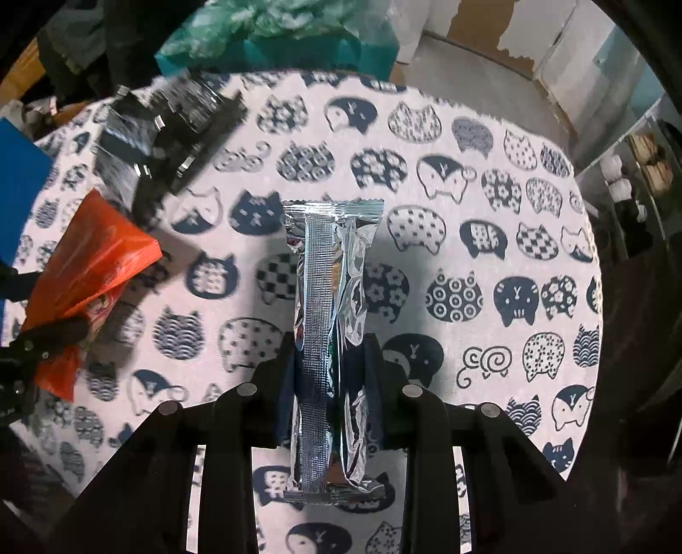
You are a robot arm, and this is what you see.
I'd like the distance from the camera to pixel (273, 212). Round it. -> Pixel (273, 212) sits about 17cm away.
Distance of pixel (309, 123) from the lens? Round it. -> The depth is 18cm.
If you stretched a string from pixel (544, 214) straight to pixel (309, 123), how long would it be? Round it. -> Approximately 20cm.
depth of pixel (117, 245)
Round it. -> About 10cm from the camera.
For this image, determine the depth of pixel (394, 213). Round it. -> I'd estimate 17cm.
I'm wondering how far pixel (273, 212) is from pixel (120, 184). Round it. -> Looks like 12cm.
